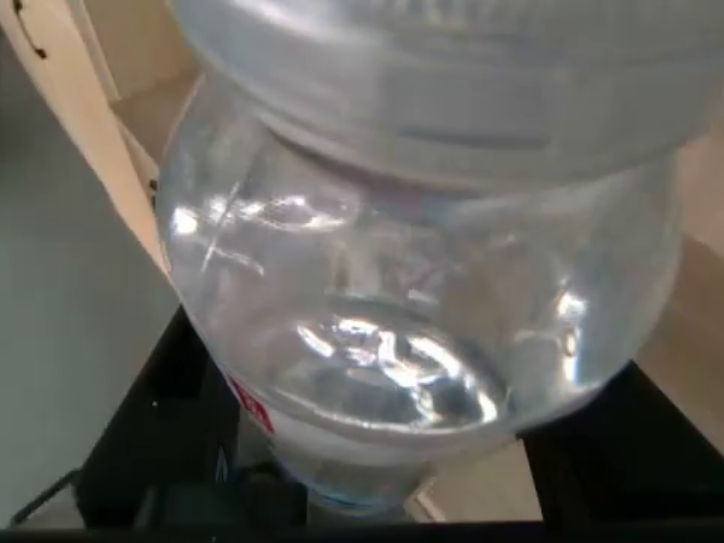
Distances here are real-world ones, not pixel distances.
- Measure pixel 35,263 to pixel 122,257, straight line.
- 0.28 metres
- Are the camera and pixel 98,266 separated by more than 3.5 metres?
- Nope
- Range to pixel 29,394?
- 1.22 metres
